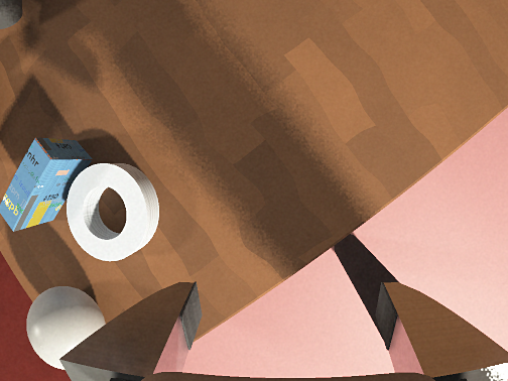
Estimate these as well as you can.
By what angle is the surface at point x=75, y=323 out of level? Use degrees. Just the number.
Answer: 62
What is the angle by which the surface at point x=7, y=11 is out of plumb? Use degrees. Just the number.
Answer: 0
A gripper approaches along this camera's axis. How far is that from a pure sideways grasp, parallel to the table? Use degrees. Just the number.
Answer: 83
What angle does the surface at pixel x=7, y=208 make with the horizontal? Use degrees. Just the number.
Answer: 0
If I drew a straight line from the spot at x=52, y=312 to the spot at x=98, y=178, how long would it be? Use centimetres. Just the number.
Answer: 8.5
